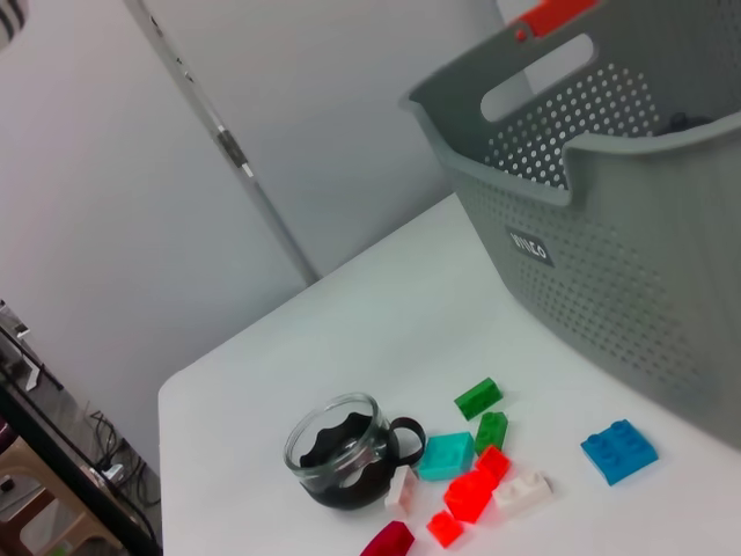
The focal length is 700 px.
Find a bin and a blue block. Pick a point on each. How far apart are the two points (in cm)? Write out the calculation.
Bin: pixel (625, 243), depth ≈ 32.9 cm
Blue block: pixel (621, 450), depth ≈ 39.9 cm
Difference across the image ≈ 11.5 cm
Depth difference = 39.9 - 32.9 = 7.0 cm
Distance = √(difference across the image² + depth difference²) = √(11.5² + 7.0²) = 13.5 cm
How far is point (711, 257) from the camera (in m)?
0.293
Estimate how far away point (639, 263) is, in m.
0.330
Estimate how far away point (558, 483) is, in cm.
41.3
